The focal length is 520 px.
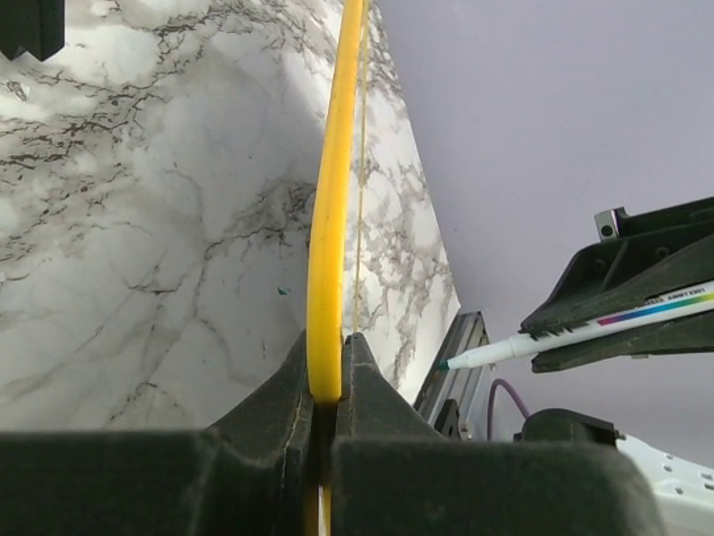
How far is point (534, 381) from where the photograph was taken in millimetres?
738

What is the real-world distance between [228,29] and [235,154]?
3.16 inches

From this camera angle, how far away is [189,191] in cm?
24.5

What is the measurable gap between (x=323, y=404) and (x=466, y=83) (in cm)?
60.7

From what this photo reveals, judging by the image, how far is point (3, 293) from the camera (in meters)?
0.159

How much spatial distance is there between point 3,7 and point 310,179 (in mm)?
214

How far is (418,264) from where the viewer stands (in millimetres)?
547

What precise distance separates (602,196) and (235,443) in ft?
2.113

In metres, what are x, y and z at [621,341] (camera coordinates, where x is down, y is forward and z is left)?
(0.030, 0.210, -0.108)

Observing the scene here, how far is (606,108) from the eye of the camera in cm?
59.0

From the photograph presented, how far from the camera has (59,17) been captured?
0.549 ft

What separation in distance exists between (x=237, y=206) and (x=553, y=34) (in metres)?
0.478

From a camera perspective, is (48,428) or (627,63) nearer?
(48,428)

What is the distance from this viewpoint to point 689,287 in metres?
0.208

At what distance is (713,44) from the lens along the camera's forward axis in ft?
1.759

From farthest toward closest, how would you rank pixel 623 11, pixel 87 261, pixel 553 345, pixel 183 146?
pixel 623 11
pixel 183 146
pixel 553 345
pixel 87 261

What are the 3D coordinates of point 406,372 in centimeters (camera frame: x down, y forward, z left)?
(9.2, 45.6, -4.4)

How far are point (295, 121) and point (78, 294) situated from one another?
0.214 meters

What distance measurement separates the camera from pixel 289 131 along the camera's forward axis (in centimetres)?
34.7

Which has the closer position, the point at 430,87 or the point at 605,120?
the point at 605,120

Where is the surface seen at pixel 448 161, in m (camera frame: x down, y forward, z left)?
(-0.136, 0.663, -0.117)

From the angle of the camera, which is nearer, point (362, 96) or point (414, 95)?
point (362, 96)

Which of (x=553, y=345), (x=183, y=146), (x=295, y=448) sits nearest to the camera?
(x=295, y=448)
